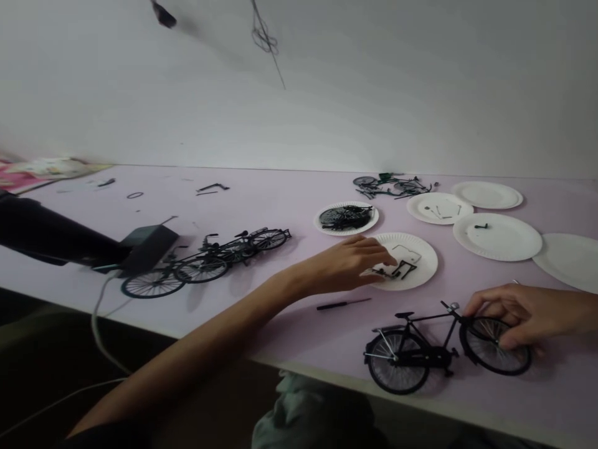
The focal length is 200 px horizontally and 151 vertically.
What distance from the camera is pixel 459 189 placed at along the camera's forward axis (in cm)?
40.9

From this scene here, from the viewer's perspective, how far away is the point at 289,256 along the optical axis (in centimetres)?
43.0

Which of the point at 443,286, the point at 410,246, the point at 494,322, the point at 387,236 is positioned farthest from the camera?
the point at 387,236

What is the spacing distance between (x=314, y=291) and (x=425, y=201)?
37.8 centimetres

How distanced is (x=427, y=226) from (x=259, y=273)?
354mm

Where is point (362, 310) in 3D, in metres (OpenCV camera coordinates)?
(0.087, 0.163, 0.271)

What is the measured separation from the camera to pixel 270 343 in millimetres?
291

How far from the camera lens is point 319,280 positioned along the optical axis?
25.0 cm

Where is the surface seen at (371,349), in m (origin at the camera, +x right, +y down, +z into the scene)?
(0.084, 0.199, 0.226)

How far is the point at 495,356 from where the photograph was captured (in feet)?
0.513

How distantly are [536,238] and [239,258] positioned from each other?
1.874 ft

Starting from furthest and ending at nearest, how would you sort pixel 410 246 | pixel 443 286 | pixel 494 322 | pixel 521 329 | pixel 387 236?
pixel 387 236 > pixel 410 246 > pixel 443 286 > pixel 494 322 > pixel 521 329

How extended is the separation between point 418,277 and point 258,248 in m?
0.311

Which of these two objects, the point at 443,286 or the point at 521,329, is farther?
the point at 443,286

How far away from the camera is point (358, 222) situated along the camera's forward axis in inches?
17.06

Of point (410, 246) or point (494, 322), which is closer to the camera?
point (494, 322)

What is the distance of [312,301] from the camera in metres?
0.317

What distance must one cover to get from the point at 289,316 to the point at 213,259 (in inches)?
7.95

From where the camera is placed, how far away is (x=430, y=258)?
292 millimetres

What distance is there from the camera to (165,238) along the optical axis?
595 mm

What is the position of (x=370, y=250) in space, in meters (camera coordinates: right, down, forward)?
(0.095, 0.047, 0.259)

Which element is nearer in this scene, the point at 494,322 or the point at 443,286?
the point at 494,322

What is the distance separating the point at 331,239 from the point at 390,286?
0.590 ft
